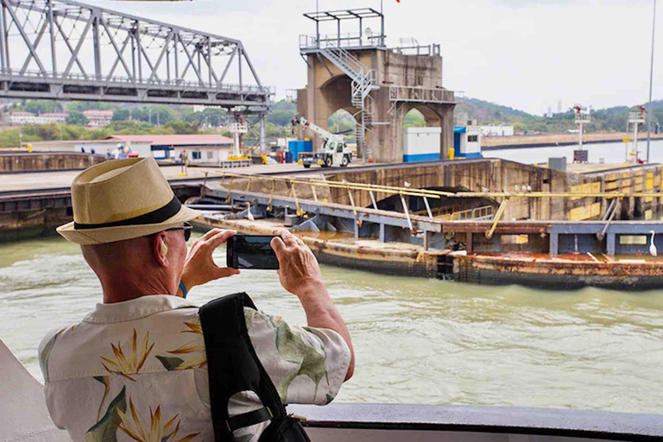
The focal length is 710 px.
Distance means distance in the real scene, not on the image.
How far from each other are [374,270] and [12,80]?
26.7 metres

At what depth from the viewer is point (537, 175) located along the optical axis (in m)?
36.3

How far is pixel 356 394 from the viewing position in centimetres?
814

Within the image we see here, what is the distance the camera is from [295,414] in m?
2.49

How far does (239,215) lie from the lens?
18.8m

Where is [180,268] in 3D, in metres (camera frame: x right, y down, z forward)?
(-0.37, 0.12, 1.73)

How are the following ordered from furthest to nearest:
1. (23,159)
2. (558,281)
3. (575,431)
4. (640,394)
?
1. (23,159)
2. (558,281)
3. (640,394)
4. (575,431)

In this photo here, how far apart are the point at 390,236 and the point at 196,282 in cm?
1405

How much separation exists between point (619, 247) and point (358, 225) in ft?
18.4

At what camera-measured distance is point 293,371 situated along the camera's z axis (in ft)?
4.95

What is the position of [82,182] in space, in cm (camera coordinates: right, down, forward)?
(-58, -9, 164)

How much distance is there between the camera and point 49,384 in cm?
161

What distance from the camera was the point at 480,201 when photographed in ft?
115

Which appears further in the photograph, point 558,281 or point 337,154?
point 337,154

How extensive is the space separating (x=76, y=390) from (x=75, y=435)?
4.6 inches

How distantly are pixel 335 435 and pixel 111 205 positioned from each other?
1.28m

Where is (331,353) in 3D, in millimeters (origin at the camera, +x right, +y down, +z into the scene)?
(-1, 292, 1565)

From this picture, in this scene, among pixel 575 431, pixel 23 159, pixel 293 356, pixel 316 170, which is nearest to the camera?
pixel 293 356

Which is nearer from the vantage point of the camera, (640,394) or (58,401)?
(58,401)

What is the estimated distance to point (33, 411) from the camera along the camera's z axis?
9.06ft

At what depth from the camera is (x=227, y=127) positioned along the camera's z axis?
40031mm

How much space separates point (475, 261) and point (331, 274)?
290 cm

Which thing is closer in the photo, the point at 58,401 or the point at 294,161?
the point at 58,401
